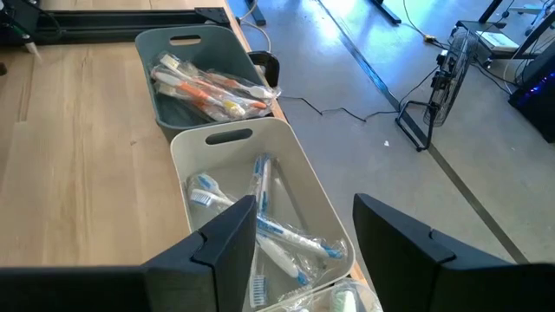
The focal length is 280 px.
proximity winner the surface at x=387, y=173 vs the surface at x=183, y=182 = the surface at x=183, y=182
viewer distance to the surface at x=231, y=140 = 13.5 inches
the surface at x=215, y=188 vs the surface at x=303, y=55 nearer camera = the surface at x=215, y=188
